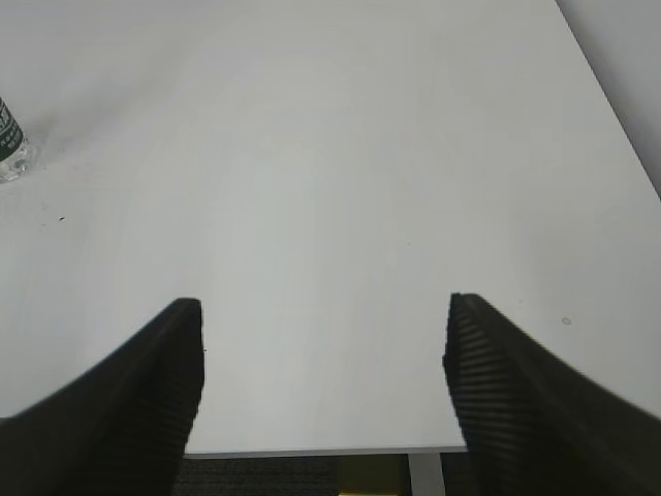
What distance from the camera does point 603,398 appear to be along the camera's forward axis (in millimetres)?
77

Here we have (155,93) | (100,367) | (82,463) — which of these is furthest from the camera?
(155,93)

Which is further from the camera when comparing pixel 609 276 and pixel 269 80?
pixel 269 80

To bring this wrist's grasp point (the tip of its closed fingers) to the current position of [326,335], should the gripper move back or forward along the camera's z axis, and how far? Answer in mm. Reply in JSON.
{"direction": "forward", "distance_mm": 242}

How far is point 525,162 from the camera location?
0.472 meters

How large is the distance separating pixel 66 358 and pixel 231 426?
12.4cm

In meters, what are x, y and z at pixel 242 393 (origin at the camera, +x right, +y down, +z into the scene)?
(-0.060, 0.109, 0.337)

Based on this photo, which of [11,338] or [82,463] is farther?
[11,338]

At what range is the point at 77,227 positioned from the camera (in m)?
0.409

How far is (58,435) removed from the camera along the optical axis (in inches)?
2.68

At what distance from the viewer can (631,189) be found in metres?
0.457

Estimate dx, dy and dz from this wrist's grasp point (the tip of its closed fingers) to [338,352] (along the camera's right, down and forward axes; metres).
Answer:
(0.005, 0.061, 0.234)

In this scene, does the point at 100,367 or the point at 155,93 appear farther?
the point at 155,93

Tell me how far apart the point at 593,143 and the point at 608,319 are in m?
0.192

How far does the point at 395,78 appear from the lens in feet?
1.766

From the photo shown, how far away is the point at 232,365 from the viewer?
34.7 centimetres

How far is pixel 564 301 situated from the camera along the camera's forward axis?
387mm

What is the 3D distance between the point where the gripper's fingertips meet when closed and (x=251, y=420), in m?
0.233

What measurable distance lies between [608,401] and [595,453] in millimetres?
16

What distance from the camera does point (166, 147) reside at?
46.5cm

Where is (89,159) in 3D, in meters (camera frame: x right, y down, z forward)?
(-0.216, -0.062, 0.452)

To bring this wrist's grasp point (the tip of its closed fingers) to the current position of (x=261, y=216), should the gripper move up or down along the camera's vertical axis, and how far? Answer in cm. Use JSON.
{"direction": "up", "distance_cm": 3.6}

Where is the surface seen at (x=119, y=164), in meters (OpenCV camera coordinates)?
(-0.189, -0.057, 0.451)

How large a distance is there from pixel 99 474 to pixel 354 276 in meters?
0.328

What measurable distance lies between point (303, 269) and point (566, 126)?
12.04 inches

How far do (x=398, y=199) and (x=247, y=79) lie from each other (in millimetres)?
214

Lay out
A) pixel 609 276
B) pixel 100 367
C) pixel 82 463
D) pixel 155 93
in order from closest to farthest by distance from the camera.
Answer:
pixel 82 463
pixel 100 367
pixel 609 276
pixel 155 93
